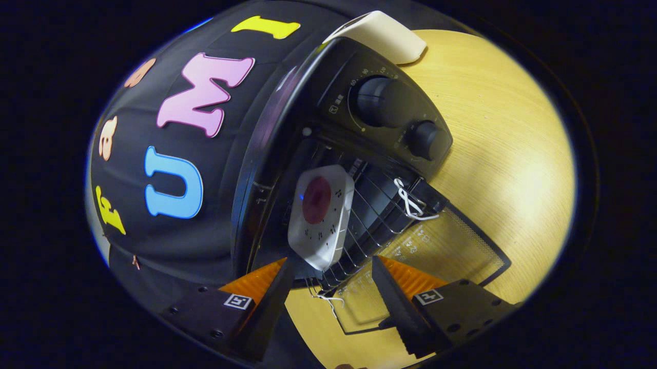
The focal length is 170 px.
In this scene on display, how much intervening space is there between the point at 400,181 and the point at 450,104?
17.8 cm

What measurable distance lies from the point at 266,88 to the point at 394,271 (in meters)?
0.665

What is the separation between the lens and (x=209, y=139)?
0.462 m

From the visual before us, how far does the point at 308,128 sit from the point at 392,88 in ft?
0.181

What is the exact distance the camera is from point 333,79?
0.226 feet

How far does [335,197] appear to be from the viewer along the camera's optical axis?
0.686 ft

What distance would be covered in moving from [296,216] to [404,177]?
0.677 ft

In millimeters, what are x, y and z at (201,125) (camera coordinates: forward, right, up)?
(421, -472, 271)

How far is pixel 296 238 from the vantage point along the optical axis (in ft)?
0.888

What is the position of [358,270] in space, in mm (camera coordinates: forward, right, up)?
(195, 33, -118)

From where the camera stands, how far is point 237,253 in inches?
5.16

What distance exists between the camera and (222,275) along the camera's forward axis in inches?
23.38

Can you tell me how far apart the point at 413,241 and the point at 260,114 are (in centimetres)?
61.9

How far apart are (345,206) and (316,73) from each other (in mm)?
158

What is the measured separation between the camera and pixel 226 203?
61.0cm

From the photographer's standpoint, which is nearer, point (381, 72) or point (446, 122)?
point (381, 72)

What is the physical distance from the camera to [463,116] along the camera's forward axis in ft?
0.505

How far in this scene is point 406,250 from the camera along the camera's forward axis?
201 millimetres

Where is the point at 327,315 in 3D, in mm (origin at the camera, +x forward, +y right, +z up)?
(277, -13, -324)

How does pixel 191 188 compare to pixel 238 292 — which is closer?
pixel 238 292

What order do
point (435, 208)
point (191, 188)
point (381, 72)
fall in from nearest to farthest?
point (381, 72), point (435, 208), point (191, 188)

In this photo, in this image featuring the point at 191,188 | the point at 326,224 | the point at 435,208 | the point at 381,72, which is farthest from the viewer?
the point at 191,188

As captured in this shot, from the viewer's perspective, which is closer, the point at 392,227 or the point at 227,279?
the point at 392,227
